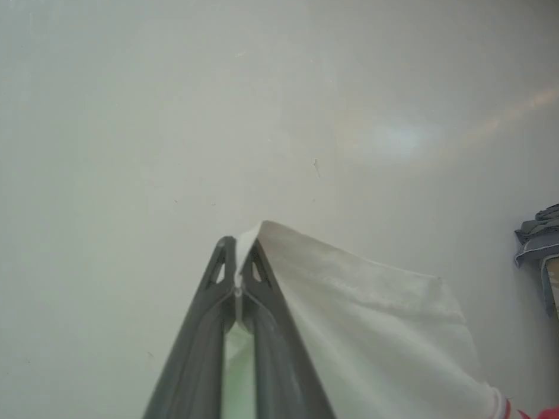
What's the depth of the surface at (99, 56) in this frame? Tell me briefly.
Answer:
Around 21.2 inches.
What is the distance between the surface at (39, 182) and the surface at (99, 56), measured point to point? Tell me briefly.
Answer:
Around 11.1 inches, point to point.
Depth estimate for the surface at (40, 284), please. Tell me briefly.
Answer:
The camera is 17.4 inches from the surface at (40, 284).
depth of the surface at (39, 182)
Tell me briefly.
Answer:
The camera is 18.1 inches from the surface at (39, 182).
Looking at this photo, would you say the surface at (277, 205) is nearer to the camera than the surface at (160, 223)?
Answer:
nope
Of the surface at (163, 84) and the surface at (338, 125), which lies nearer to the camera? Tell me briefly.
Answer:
The surface at (163, 84) is closest.
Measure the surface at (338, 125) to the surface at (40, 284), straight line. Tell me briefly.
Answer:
approx 28.8 inches
